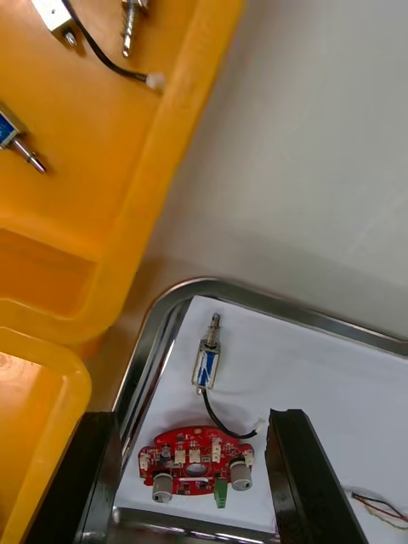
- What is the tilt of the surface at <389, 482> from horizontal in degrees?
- Approx. 1 deg.
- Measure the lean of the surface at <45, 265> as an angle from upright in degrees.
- Approx. 6 deg.
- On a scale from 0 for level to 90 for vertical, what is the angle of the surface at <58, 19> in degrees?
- Approx. 4 deg.
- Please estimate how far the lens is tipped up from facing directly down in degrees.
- Approx. 20 deg.
